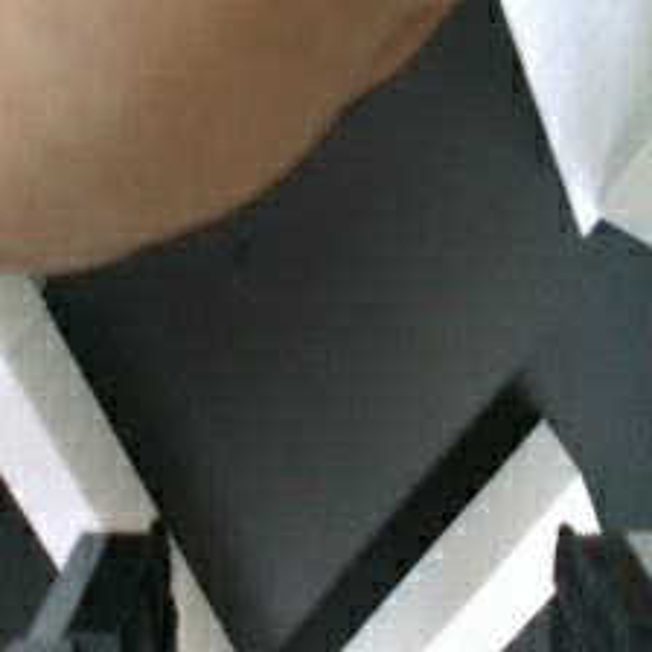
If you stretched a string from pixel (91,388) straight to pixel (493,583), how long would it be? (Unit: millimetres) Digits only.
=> 172
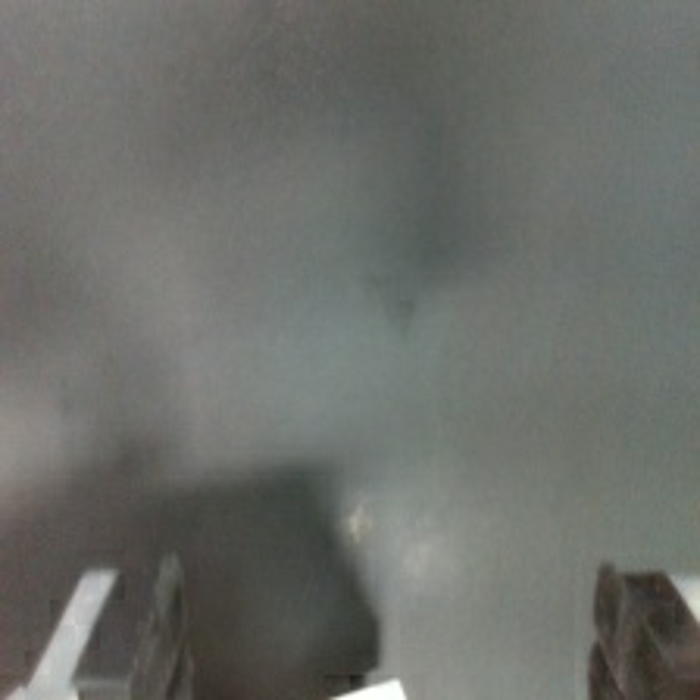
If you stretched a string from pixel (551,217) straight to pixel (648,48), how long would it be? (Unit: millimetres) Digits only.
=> 31
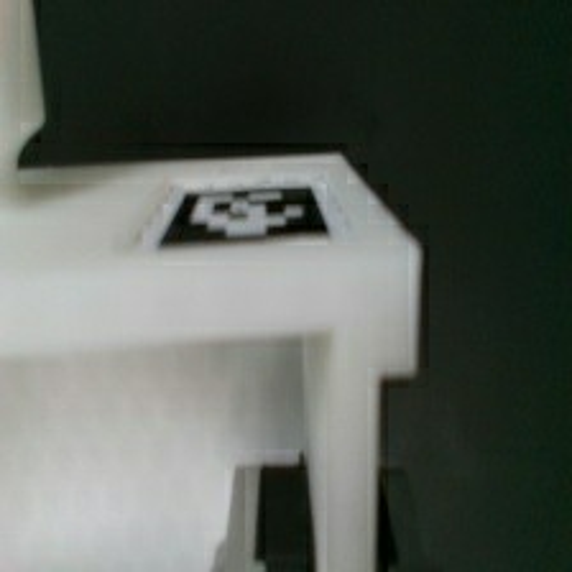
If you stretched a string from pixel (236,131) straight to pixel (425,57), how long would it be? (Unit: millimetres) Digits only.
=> 59
